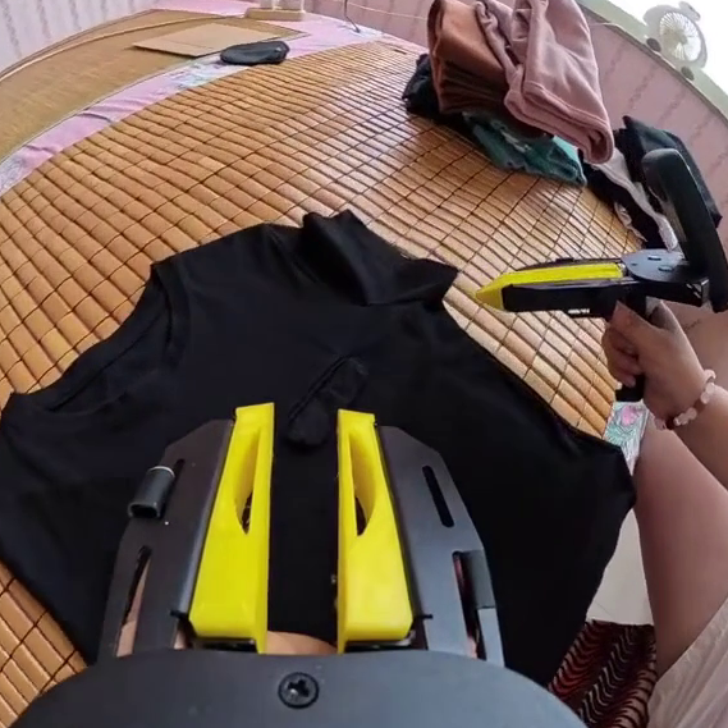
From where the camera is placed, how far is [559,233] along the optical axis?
23.59 inches

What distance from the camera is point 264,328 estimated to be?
369 mm

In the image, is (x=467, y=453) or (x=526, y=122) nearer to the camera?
(x=467, y=453)

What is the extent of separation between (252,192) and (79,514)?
455mm

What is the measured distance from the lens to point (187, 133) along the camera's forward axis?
0.52 metres

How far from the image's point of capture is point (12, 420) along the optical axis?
24.9 cm

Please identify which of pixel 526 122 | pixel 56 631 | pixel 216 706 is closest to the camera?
pixel 216 706

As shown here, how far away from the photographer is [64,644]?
180mm

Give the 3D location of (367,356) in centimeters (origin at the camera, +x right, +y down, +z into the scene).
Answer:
(0.4, -0.8, 37.6)

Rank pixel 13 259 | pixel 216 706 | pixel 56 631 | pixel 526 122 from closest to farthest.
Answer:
pixel 216 706 < pixel 56 631 < pixel 13 259 < pixel 526 122

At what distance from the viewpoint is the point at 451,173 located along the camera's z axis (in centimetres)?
60.2

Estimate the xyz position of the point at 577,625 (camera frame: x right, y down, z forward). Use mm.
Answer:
(257, 281, 303)

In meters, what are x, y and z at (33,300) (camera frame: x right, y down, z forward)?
(-0.401, -0.094, 0.323)

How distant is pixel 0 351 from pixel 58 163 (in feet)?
1.31

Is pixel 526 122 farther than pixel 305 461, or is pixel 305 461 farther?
pixel 526 122

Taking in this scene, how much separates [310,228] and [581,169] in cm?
67.5

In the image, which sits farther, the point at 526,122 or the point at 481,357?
the point at 526,122

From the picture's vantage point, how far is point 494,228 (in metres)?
0.55

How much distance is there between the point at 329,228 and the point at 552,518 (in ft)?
1.36

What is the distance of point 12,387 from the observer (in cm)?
27.4

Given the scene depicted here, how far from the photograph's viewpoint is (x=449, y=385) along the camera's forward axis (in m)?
0.37

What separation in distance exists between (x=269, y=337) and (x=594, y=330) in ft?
1.57

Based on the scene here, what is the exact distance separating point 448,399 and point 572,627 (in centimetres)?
30.1
